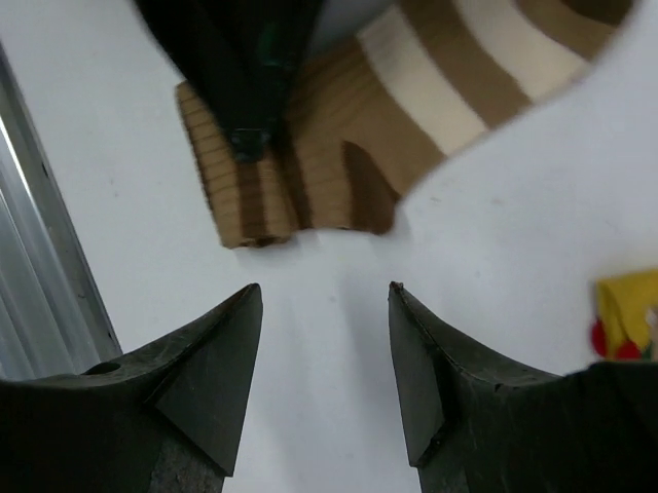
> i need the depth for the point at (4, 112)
about 23.3 cm
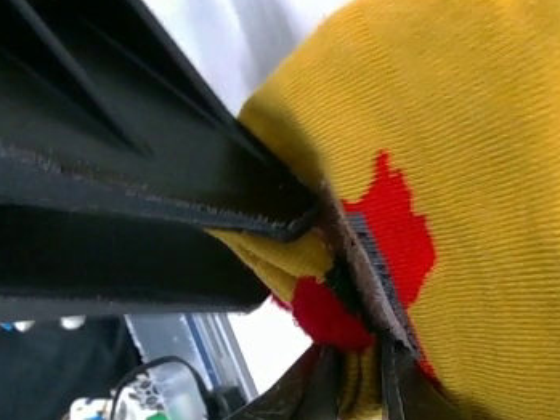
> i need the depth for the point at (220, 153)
about 13.6 cm
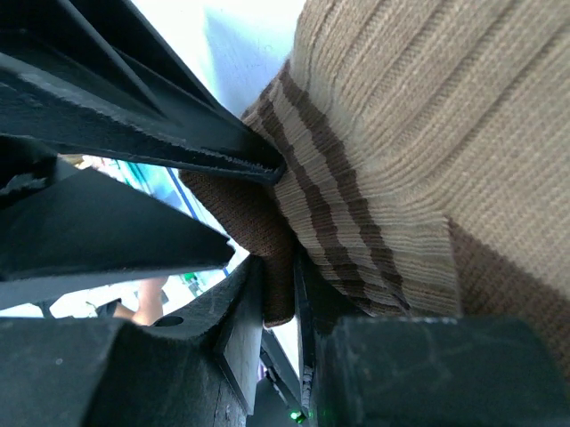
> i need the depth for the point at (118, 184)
about 13.6 cm
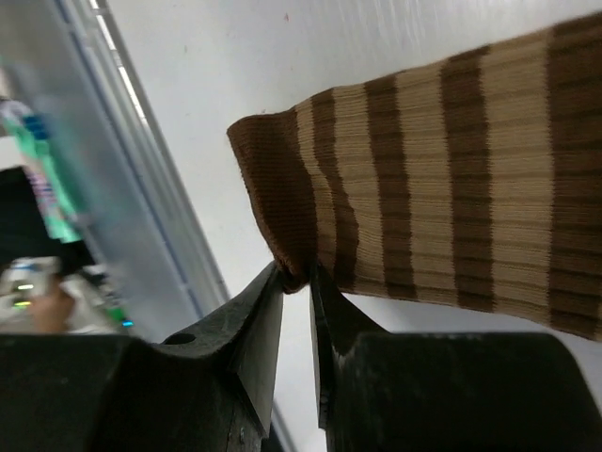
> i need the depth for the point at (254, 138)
about 13.9 cm
